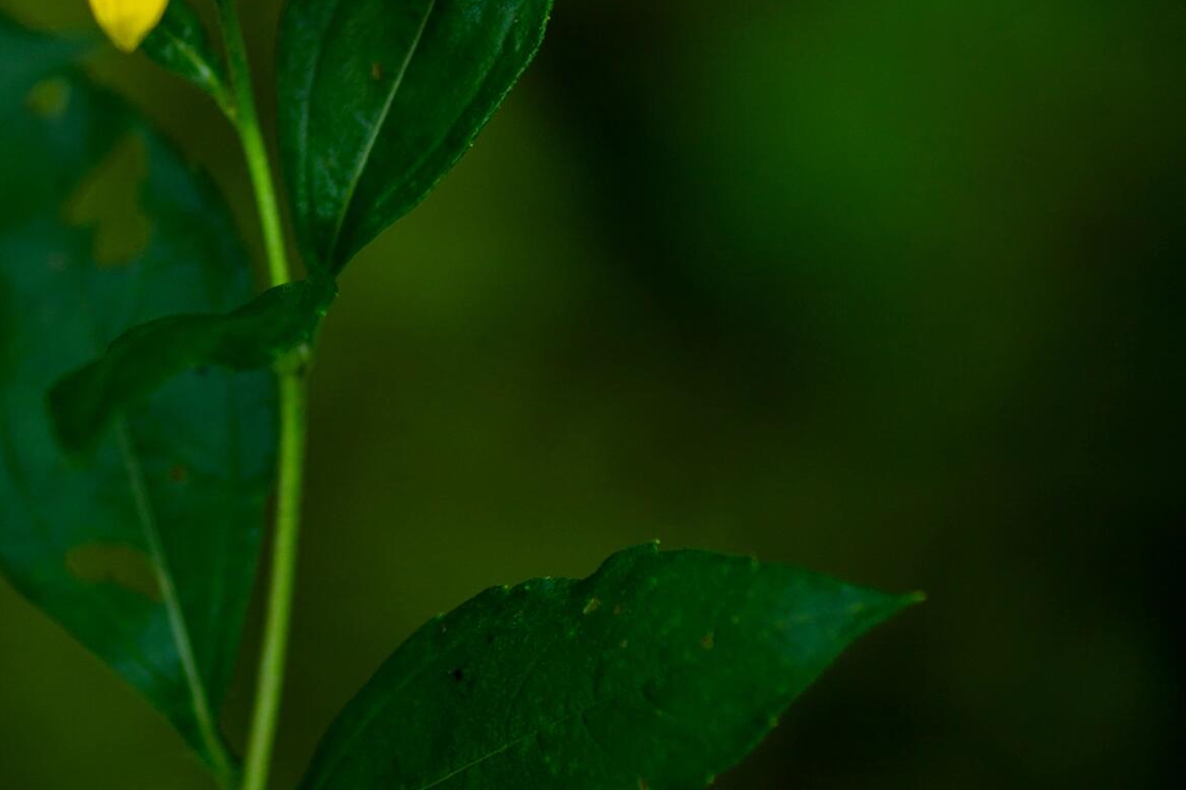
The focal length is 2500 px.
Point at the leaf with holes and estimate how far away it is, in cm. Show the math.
Location: (166, 449)
Edge pixels: (5, 16), (215, 770)
Apparent size = √((215 − 5)² + (770 − 16)²) = 783 px
Real size ≈ 9.8 cm
Distance from the camera = focal length × real size ÷ apparent size = 2500 × 9.8 ÷ 783 = 31.3 cm
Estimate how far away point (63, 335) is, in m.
0.310
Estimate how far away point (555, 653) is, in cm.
26.0
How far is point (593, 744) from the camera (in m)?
0.253
